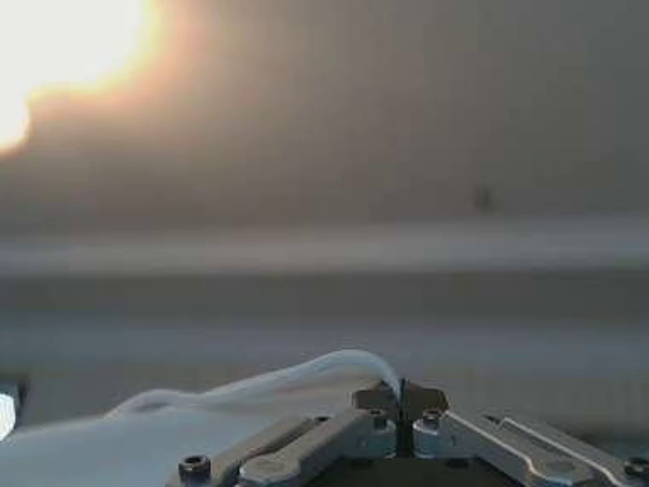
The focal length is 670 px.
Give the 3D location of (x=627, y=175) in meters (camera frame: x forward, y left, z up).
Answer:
(2.316, -1.084, 0.244)

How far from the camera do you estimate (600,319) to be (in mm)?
3301

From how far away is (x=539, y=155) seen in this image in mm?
2260

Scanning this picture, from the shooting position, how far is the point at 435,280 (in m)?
3.105

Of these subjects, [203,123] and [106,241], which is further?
[106,241]

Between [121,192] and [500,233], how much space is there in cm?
163.7

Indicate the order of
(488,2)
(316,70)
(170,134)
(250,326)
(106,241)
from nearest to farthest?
(488,2)
(316,70)
(170,134)
(106,241)
(250,326)

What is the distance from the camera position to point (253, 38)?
1.912 meters

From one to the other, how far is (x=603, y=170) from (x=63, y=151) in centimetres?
204.5

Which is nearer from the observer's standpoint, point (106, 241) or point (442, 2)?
point (442, 2)

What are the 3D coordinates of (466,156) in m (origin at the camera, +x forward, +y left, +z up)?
(2.329, -0.503, 0.307)

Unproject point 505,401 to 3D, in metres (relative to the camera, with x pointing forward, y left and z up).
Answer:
(3.456, -0.957, -0.834)

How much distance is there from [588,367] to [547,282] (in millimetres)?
759

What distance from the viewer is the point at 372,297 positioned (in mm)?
3399

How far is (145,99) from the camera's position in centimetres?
226.0

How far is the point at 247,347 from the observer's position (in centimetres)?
411.7

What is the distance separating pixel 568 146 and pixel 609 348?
1664 mm

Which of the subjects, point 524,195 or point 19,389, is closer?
point 524,195

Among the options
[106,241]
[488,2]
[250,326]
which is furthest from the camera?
[250,326]

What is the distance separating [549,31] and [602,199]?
969 mm

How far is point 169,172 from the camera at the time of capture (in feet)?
8.883

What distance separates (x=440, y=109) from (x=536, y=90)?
0.299m

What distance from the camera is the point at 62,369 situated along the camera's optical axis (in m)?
4.494
